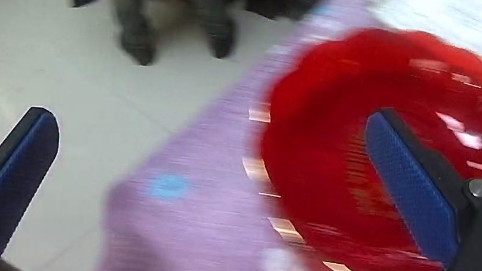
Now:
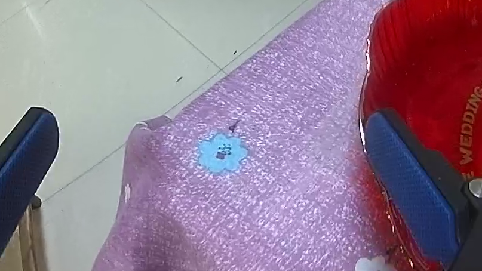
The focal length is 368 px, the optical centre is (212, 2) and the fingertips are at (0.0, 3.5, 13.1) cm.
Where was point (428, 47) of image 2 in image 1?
[316, 102]
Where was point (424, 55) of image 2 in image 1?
[314, 109]
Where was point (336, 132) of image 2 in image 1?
[254, 168]
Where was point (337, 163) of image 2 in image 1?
[254, 188]
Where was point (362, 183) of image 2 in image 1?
[274, 200]
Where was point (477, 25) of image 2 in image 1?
[365, 82]
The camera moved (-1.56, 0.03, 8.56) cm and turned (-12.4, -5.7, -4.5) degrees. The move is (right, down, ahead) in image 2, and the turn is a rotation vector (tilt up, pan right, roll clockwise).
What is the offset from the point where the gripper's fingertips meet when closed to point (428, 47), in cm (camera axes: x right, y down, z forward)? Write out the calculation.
In image 1: (316, 102)
Lens distortion: too large to triangulate
Depth ~ 17.4 cm
Right of the camera ~ 11.7 cm
Down from the camera ~ 2.5 cm
From the fingertips = (right, down, depth) - fingertips = (11.7, 2.5, 17.4) - (0.0, 3.5, 13.1) = (11.7, -1.0, 4.3) cm
Between the fingers? no
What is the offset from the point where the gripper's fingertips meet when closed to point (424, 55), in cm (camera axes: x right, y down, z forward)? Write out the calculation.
In image 1: (314, 109)
Lens distortion: too large to triangulate
Depth ~ 17.3 cm
Right of the camera ~ 11.4 cm
Down from the camera ~ 2.9 cm
From the fingertips = (right, down, depth) - fingertips = (11.4, 2.9, 17.3) - (0.0, 3.5, 13.1) = (11.4, -0.6, 4.2) cm
Between the fingers? no
